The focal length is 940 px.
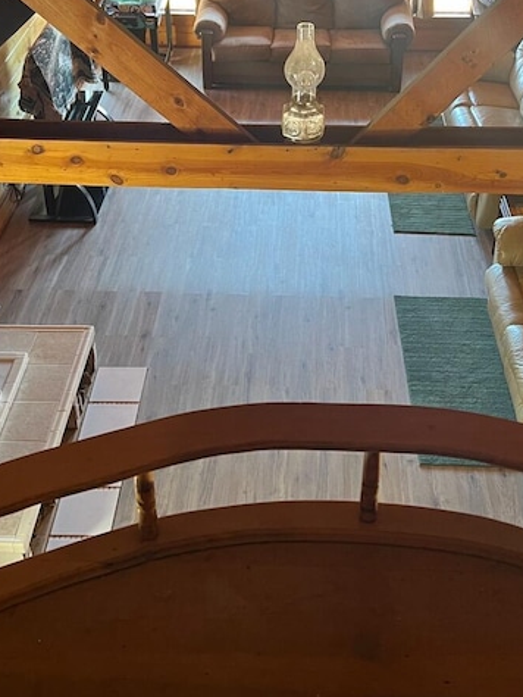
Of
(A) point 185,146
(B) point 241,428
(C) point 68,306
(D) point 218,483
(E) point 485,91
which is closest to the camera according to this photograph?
(B) point 241,428

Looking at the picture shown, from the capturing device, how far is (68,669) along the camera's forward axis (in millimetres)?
1694

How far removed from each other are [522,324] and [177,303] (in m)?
2.25

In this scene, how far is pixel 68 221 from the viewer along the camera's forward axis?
23.2ft

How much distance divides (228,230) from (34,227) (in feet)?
4.82

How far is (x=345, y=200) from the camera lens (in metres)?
7.43

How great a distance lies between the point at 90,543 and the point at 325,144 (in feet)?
5.52

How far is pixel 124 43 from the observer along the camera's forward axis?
2987 millimetres

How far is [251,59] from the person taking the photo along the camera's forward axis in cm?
863

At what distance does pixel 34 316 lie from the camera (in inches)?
243

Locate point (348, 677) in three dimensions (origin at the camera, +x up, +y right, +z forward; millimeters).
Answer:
(-559, 150, 1690)

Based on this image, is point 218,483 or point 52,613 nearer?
point 52,613

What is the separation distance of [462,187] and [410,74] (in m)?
6.65

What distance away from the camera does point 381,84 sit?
8.78 metres

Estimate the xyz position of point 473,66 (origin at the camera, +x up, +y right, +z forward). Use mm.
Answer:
(872, 660, 2845)

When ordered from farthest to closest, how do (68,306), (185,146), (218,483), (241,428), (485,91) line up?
(485,91) → (68,306) → (218,483) → (185,146) → (241,428)

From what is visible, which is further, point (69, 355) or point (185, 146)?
point (69, 355)

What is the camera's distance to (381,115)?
299 centimetres

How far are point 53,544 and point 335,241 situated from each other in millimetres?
3215

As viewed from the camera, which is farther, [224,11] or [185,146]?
[224,11]

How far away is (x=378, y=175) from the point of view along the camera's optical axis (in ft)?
10.1

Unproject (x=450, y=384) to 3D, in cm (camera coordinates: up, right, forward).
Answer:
(-21, 113, 567)

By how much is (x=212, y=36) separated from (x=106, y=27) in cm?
584
